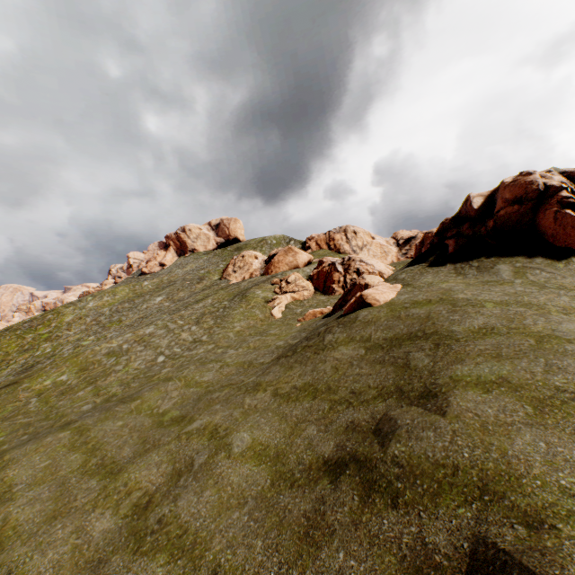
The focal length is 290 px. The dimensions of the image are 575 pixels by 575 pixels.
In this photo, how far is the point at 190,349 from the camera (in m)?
28.8

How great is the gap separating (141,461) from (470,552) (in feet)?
38.0

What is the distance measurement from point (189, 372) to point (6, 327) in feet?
185

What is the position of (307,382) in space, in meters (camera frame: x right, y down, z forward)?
(0.91, 4.29, 13.01)

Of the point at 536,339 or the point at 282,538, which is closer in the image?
the point at 282,538

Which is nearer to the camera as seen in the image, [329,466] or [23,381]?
[329,466]

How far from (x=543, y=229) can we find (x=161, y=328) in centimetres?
3775

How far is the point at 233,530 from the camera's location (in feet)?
24.1

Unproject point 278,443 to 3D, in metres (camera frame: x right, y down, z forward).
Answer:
(-0.33, 5.46, 10.08)

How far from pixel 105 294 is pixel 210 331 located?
4474 centimetres

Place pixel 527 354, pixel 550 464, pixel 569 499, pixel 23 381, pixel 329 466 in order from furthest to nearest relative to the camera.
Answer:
pixel 23 381 → pixel 527 354 → pixel 329 466 → pixel 550 464 → pixel 569 499

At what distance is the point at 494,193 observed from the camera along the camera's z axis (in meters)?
21.0

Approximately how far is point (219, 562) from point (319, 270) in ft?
129

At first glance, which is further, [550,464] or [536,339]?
[536,339]

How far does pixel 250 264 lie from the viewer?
61094mm

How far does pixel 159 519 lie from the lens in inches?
335

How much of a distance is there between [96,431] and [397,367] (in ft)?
50.9

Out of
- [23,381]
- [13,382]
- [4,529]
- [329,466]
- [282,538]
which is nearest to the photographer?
[282,538]

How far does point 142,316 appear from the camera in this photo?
49938mm

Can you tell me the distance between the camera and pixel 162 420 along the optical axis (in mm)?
14875

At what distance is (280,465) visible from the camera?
8992mm

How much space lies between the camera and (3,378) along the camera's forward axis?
1436 inches

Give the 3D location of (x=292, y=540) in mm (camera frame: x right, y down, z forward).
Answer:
(109, 5587, 6352)
